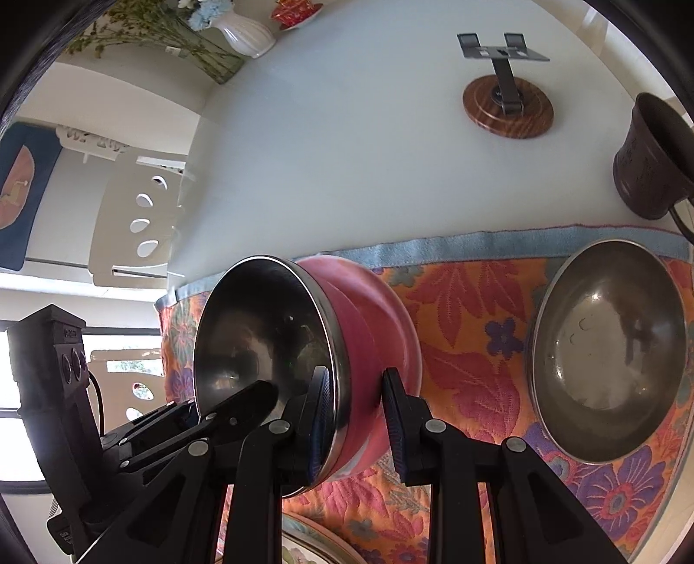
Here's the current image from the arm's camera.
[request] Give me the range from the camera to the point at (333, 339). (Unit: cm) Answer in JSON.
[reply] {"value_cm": 9.6}
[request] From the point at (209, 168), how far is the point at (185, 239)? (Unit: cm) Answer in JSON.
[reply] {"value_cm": 13.3}
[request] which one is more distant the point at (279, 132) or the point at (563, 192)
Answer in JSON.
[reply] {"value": "point at (279, 132)"}
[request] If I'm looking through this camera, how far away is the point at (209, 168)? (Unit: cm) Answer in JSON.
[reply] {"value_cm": 38.7}
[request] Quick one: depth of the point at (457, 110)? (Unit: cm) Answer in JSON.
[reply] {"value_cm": 18.3}
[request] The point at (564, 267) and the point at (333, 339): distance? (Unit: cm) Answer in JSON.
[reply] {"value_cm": 10.7}
